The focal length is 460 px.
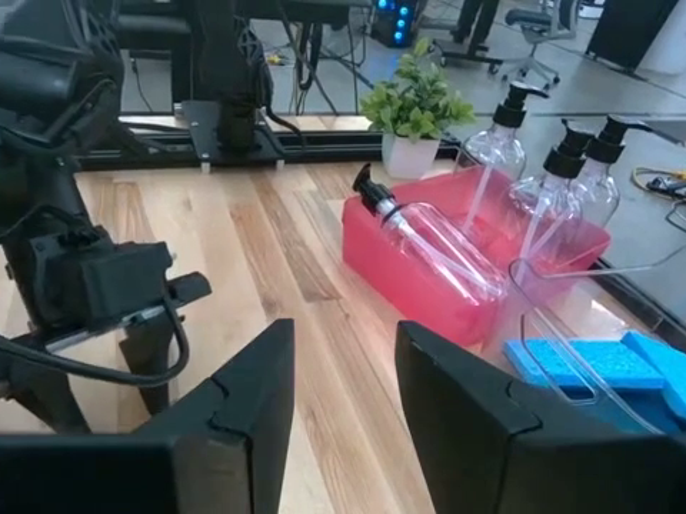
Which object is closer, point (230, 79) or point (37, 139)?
point (37, 139)

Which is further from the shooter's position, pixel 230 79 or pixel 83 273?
pixel 230 79

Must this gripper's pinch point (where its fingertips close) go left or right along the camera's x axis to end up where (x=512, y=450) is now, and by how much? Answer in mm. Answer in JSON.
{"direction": "right", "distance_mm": 21}

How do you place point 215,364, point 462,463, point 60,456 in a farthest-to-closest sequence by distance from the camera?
point 215,364
point 462,463
point 60,456

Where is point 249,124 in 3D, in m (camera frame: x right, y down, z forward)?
(-0.134, -0.187, 0.652)

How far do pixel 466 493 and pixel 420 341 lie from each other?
29mm

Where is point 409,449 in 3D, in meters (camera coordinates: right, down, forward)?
(0.052, 0.152, 0.373)

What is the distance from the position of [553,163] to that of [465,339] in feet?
0.59

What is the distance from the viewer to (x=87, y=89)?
10.70 inches

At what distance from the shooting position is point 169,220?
0.55 m

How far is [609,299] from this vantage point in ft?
1.89

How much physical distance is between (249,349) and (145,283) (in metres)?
0.22

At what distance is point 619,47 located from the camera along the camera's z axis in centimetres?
471.8

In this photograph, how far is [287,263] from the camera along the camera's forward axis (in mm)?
524

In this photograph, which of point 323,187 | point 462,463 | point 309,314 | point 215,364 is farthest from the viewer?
point 323,187

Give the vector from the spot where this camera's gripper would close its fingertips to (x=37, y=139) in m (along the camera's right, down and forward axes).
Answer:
(-0.177, -0.087, 0.144)

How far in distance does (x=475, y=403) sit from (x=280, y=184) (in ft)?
2.02

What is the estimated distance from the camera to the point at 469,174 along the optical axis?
0.61 meters

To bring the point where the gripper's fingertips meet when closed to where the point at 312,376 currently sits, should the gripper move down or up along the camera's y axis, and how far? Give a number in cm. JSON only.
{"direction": "down", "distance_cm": 8.6}

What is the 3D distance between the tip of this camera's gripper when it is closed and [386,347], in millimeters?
351

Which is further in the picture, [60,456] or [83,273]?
[83,273]

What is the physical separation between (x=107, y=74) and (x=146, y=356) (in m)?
0.19

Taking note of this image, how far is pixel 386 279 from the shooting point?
49.4cm

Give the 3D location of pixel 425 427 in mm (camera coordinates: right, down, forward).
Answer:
(15, 32, 89)

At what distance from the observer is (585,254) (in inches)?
21.48

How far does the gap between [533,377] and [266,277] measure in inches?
10.71

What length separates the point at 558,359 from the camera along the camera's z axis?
0.42 m
